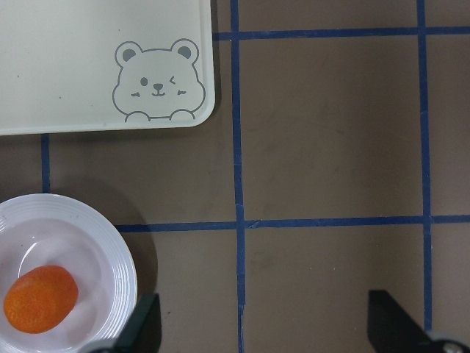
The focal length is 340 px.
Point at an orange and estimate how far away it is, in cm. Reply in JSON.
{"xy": [40, 298], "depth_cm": 37.0}
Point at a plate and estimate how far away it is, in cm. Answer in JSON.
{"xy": [121, 257], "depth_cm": 40.9}
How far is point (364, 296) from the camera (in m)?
0.44
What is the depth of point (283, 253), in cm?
43.8
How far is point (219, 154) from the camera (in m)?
0.43
